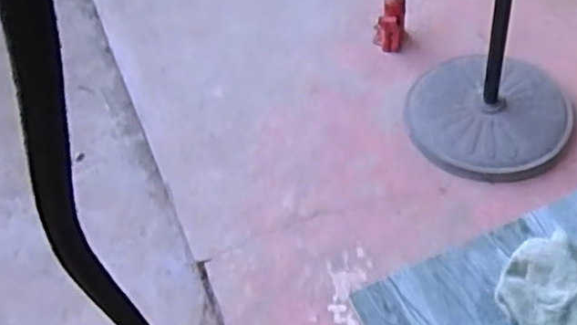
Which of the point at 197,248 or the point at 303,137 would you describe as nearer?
the point at 197,248

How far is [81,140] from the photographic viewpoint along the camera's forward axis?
1.58 meters

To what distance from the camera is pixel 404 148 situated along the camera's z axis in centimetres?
152.8

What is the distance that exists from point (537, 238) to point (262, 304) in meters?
0.69

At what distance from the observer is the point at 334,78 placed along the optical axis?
5.584 feet

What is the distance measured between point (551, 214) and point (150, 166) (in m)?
1.03

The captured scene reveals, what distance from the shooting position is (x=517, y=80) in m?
1.56

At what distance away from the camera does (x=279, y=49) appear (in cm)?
178.8

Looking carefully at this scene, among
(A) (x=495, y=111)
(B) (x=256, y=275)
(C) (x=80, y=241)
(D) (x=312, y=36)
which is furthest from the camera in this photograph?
(D) (x=312, y=36)

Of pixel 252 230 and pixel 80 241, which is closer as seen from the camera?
pixel 80 241

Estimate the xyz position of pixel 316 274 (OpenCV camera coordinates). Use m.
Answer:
(0.059, 0.231, 1.382)

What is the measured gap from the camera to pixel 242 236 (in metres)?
1.43

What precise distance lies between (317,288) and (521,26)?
0.79 m

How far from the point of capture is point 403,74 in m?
1.68

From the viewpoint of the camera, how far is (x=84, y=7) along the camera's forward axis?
1.94 metres

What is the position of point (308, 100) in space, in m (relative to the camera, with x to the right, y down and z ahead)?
(0.050, -0.153, 1.665)

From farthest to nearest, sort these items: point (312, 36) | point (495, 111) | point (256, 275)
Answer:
point (312, 36) > point (495, 111) > point (256, 275)

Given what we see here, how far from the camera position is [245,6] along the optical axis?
73.77 inches

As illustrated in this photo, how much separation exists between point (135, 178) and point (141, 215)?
0.340ft

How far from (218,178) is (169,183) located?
116 millimetres

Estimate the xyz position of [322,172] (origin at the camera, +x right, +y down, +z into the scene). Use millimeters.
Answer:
(77, 24, 1531)

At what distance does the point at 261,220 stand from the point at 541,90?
2.372 feet

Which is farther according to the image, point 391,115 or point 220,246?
point 391,115
